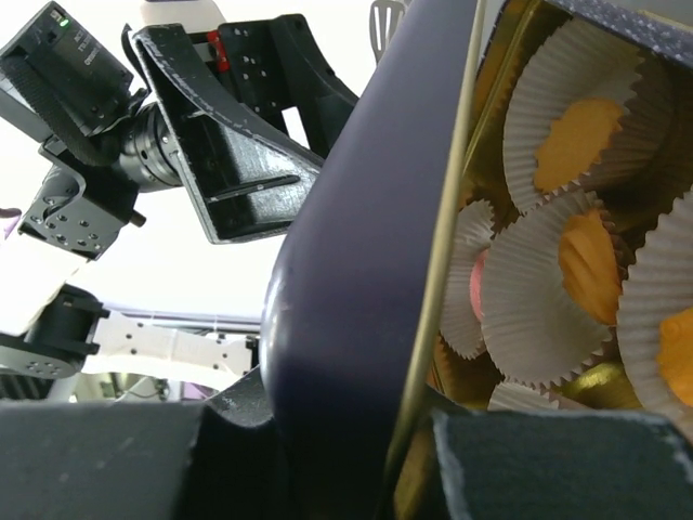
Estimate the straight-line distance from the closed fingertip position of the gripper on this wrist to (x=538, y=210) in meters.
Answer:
0.091

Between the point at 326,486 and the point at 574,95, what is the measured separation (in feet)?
0.550

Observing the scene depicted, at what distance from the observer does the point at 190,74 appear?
0.601 ft

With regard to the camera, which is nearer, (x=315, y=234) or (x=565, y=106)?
(x=315, y=234)

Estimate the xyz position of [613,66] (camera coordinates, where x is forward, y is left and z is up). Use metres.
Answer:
(0.142, -0.091, 0.067)

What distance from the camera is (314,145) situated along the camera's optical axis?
0.263 m

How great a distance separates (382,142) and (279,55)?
211mm

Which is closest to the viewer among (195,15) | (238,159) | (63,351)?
(238,159)

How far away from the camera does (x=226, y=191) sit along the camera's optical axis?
0.204 m

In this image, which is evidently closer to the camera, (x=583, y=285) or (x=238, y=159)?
(x=583, y=285)

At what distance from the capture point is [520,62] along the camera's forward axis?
182 mm

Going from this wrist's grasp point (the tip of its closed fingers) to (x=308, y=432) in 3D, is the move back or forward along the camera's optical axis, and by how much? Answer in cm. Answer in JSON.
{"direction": "back", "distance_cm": 9.0}

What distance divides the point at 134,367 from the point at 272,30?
0.432 metres

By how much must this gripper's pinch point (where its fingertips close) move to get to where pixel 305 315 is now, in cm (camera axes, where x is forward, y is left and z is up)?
(-8.9, 0.2, 1.3)

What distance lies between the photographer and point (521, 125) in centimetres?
18.3

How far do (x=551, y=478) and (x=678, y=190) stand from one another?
0.148m

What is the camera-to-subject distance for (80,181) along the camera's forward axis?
278 millimetres

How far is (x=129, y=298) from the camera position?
3.077ft

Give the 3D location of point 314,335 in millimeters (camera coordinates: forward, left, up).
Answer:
(59, 4, -10)

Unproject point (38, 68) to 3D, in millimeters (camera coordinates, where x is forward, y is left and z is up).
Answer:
(223, 164, 104)

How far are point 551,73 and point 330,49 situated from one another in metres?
0.509

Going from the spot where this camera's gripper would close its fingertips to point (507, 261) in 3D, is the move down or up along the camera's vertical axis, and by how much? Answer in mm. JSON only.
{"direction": "up", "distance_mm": 21}

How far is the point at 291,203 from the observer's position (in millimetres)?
198

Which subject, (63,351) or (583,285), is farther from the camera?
(63,351)

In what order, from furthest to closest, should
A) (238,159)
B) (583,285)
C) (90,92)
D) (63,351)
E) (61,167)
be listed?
(63,351)
(61,167)
(90,92)
(238,159)
(583,285)

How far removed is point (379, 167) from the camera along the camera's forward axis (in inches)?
2.79

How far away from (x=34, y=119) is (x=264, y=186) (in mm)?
165
